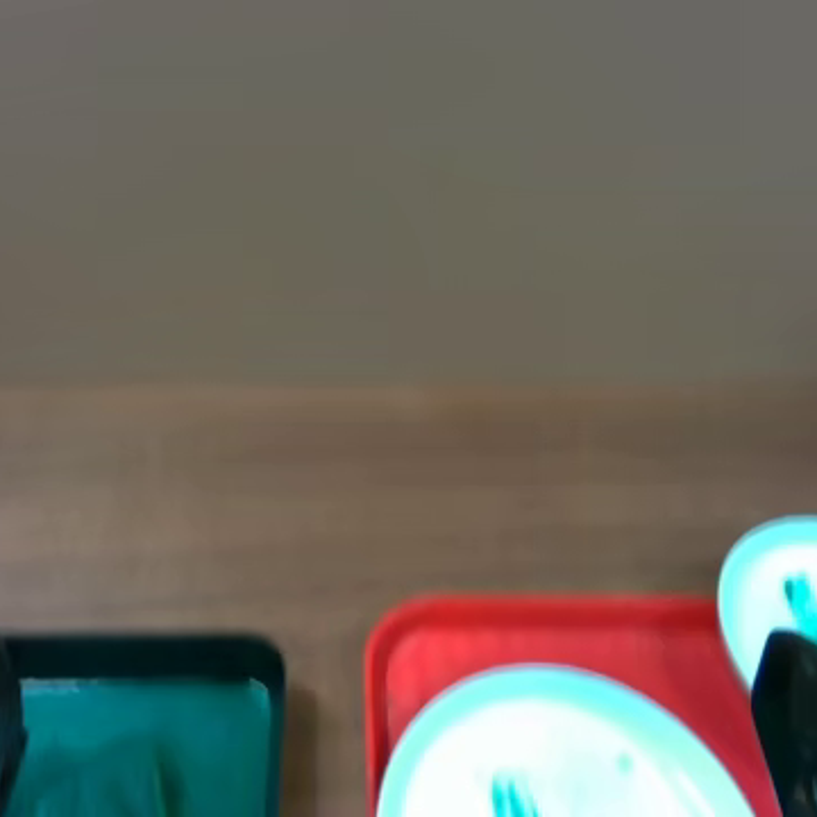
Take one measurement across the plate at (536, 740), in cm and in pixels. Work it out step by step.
True span ~ 15.9 cm
Edges: (400, 740), (700, 740)
Span in the image = 700 - 400 = 300 px
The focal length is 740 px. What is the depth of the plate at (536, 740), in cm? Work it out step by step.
Distance from the camera = focal length * true span / span in the image = 740 * 15.9 / 300 = 39.2 cm
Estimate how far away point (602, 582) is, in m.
0.494
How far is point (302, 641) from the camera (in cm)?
44.5
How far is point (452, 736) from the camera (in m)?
0.389
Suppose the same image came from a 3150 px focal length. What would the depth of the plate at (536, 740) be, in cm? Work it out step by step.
Distance from the camera = focal length * true span / span in the image = 3150 * 15.9 / 300 = 166.9 cm
